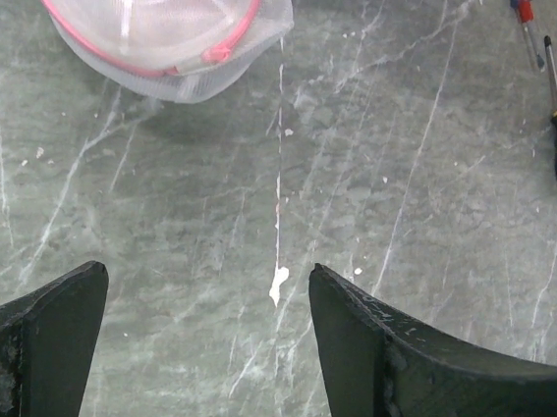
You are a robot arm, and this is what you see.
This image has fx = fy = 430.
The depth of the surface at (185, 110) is 34 cm.
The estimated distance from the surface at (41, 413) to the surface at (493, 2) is 61 cm.
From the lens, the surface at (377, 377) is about 9 cm away.
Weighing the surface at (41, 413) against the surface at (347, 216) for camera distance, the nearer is the surface at (41, 413).
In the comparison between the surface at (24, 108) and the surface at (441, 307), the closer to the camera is the surface at (24, 108).
